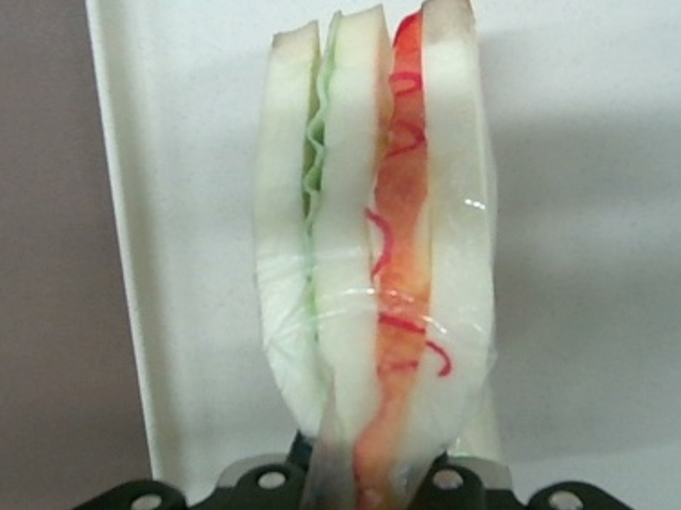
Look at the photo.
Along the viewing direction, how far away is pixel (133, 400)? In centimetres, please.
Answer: 26.0 centimetres
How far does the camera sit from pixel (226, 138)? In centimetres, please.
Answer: 22.6 centimetres
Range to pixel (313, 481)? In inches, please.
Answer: 5.0 inches
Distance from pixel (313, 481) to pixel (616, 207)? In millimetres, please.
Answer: 146 millimetres
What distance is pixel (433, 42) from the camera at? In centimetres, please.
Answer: 15.6 centimetres
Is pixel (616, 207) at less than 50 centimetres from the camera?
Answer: Yes
